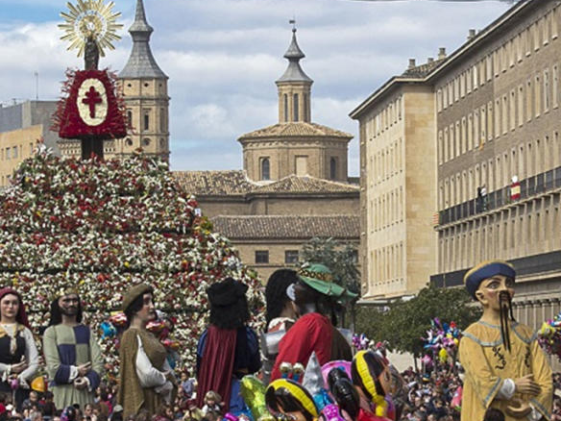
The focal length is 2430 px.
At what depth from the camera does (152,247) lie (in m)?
38.0

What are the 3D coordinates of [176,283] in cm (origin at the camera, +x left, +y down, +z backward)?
(161, 112, -3749)

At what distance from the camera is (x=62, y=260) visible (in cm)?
3786

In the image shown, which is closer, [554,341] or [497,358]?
[497,358]

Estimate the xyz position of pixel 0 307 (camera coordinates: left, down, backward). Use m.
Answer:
(2.56, 0.88, -22.25)

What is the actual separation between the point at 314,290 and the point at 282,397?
15.9ft

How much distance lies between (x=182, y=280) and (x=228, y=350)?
18.8m

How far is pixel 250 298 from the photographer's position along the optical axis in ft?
118

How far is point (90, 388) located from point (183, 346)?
49.0 feet

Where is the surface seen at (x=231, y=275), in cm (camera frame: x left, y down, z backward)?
(75, 100, -3737)

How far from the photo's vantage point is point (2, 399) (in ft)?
75.8

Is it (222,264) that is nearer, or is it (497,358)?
(497,358)

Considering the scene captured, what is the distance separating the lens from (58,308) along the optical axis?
2203cm

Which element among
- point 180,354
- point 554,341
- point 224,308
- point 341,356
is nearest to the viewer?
point 341,356

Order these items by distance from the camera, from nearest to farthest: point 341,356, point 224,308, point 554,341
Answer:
1. point 341,356
2. point 224,308
3. point 554,341

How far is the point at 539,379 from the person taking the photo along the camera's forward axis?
58.0 feet

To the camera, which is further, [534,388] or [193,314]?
[193,314]

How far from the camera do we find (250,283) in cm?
3699

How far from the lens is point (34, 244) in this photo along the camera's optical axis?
38.3m

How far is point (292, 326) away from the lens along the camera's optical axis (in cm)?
1592

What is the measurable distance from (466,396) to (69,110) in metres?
24.2

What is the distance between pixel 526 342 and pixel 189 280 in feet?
66.0

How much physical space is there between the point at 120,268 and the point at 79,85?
4.40m
